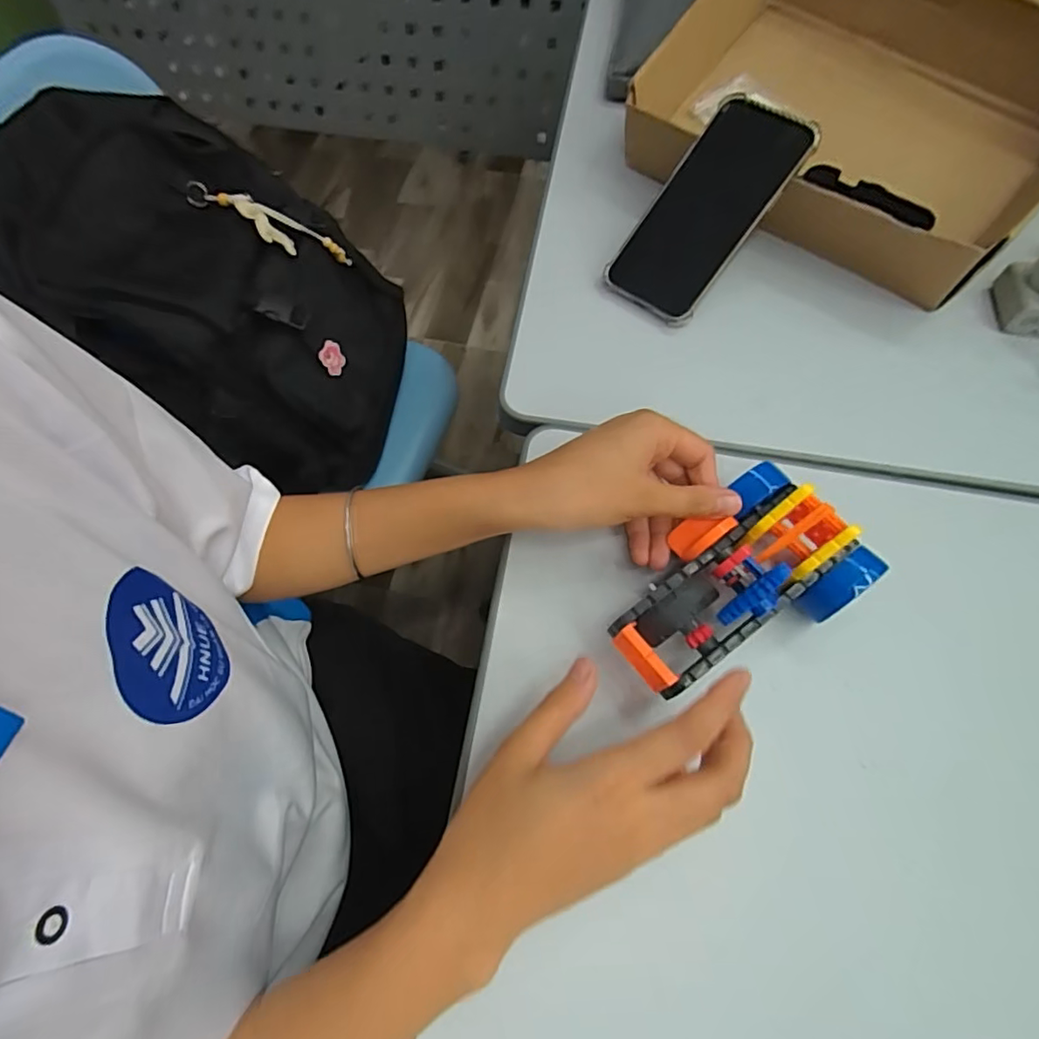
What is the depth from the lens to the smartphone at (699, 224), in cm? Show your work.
Opposite edges: (781, 110), (640, 307)
Real size across the line of sight ≈ 19.4 cm
Size in the image = √((781 − 640)² + (307 − 110)²) = 242 px
Focal length ≈ 560 px
Distance = focal length × real size ÷ size in the image = 560 × 19.4 ÷ 242 = 44.9 cm
